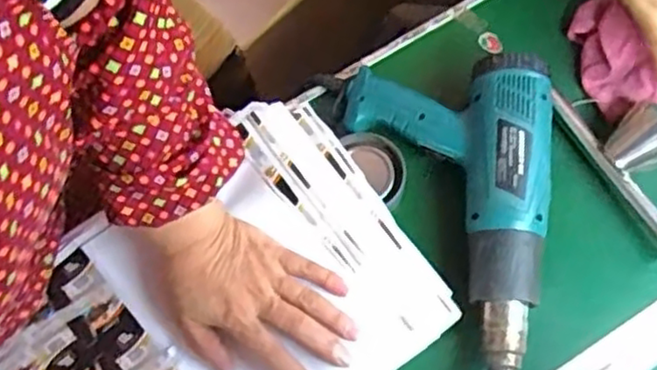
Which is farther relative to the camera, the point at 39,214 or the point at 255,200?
the point at 255,200

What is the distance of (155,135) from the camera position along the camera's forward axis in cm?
47.7

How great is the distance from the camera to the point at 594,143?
0.619 m

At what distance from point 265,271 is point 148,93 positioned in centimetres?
18.7

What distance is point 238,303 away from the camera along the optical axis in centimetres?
55.4

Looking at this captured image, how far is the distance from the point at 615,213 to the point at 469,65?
0.205 meters

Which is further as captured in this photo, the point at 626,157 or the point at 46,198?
the point at 626,157

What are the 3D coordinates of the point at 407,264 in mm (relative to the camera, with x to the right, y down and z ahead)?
(66, 66, 578)

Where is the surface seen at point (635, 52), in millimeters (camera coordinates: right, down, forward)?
(277, -119, 616)

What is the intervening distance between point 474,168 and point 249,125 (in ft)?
0.661

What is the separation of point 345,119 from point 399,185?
0.272 ft

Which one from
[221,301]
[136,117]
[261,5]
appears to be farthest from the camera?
[261,5]

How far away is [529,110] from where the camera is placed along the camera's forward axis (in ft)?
1.922

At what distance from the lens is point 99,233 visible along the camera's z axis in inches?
24.46

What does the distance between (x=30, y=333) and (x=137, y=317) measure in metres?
0.091

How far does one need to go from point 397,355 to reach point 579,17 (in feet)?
1.217

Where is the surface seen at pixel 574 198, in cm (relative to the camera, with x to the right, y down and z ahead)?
(23.0, 1.2, 64.3)

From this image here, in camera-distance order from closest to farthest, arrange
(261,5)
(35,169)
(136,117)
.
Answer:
(35,169)
(136,117)
(261,5)

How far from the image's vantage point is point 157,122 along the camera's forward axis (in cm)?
47.0

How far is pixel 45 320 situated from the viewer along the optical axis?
601mm

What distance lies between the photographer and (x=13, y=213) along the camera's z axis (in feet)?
1.119

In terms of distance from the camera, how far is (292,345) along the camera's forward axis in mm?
556

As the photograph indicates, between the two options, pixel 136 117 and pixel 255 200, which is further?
pixel 255 200
